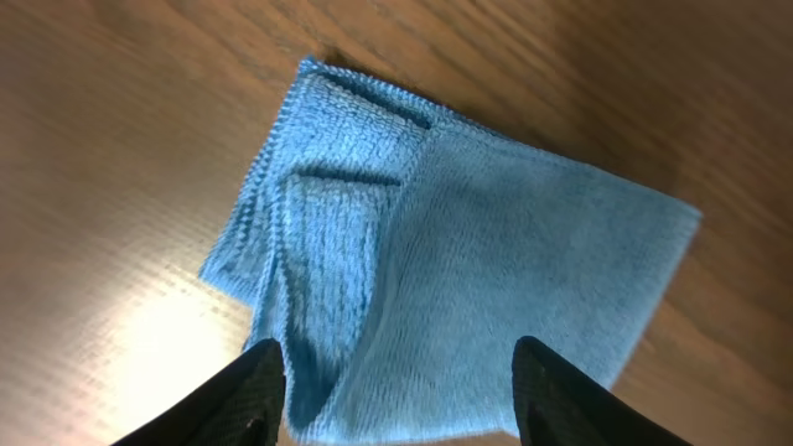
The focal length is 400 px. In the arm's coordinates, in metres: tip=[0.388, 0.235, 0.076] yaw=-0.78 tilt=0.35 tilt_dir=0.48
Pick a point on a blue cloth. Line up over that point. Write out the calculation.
Blue cloth: pixel (425, 242)
Spot straight below the gripper: (377, 303)
Offset right in the picture ≈ 0.018 m
Offset up in the picture ≈ 0.021 m
Picture right, in the arm's axes = (cos(yaw), sin(yaw)) = (cos(-0.78), sin(-0.78)) = (0.711, -0.703)
Picture up, in the arm's axes = (-sin(yaw), cos(yaw)) = (0.703, 0.711)
Move = offset right × picture right + offset up × picture up = 0.018 × (0.711, -0.703) + 0.021 × (0.703, 0.711) = (0.028, 0.002) m
Goal = tip + move = (0.388, 0.235) + (0.028, 0.002) = (0.416, 0.237) m
Length of the move = √(0.028² + 0.002²) = 0.028 m
Lined up before the move (within 0.02 m)? 0.028 ≥ 0.02, so no
